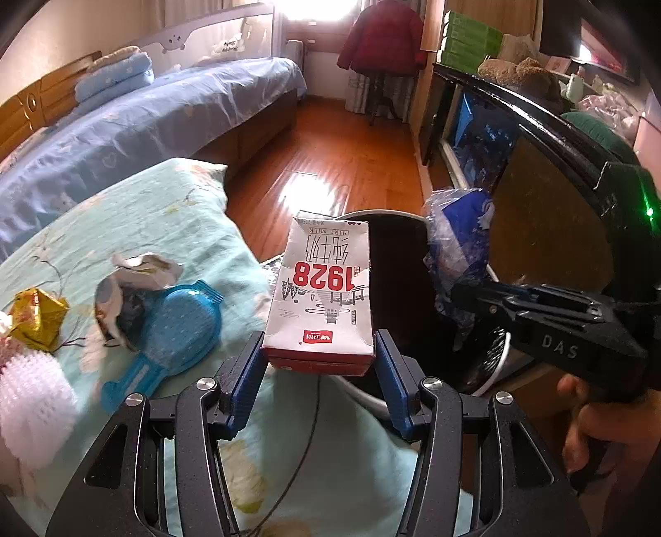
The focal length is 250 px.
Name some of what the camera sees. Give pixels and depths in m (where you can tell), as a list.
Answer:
- torn silver wrapper (136, 285): 0.117 m
- blue plastic brush (174, 335): 0.123 m
- crushed gold foil packet (37, 314)
- floral turquoise bedspread (174, 231): 0.194 m

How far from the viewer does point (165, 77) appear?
1.093 meters

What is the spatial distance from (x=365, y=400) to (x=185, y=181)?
0.273 metres

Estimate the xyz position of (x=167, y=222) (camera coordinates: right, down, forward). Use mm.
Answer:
(-139, -46, 203)

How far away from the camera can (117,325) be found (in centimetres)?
10.4

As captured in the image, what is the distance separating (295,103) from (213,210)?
157.3 centimetres

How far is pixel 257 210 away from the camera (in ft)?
3.179

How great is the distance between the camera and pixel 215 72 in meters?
0.696

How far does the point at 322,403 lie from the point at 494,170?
2.085 feet

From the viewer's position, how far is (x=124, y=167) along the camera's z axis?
424mm

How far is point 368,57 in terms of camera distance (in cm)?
137.2

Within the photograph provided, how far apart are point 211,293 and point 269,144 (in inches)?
56.80

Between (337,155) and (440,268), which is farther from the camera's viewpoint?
(337,155)

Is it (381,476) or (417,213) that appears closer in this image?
(381,476)

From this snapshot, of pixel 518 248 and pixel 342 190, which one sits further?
pixel 342 190

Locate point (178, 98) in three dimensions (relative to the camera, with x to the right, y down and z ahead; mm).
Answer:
(-406, -507, 532)

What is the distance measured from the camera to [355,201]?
1047 millimetres

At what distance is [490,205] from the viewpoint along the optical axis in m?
0.149
